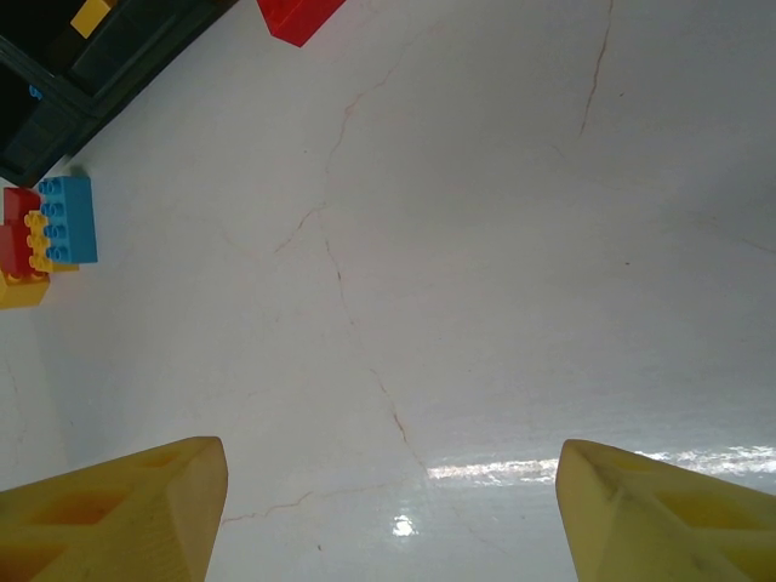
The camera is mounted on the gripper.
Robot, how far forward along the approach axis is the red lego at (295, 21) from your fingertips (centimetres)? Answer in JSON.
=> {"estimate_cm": 17.0}
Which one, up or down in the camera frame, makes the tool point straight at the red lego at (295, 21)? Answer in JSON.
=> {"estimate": "up"}
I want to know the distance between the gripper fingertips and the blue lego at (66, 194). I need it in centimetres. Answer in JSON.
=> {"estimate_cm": 35.3}
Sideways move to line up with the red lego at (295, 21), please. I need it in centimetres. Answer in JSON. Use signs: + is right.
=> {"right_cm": -4.3}
